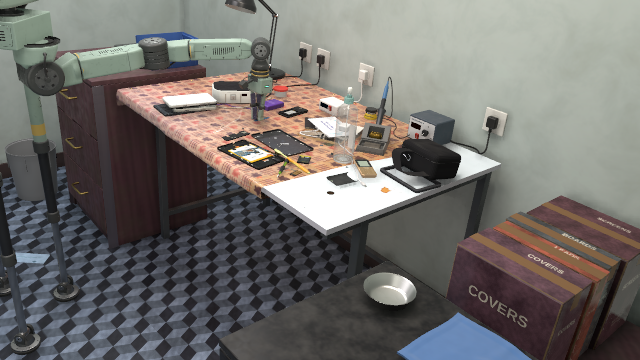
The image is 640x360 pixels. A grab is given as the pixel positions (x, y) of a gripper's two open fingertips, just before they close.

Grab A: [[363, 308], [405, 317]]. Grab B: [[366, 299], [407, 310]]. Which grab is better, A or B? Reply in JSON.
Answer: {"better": "B", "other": "slips"}

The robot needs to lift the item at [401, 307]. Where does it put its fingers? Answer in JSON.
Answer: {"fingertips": [[365, 304], [407, 310]]}

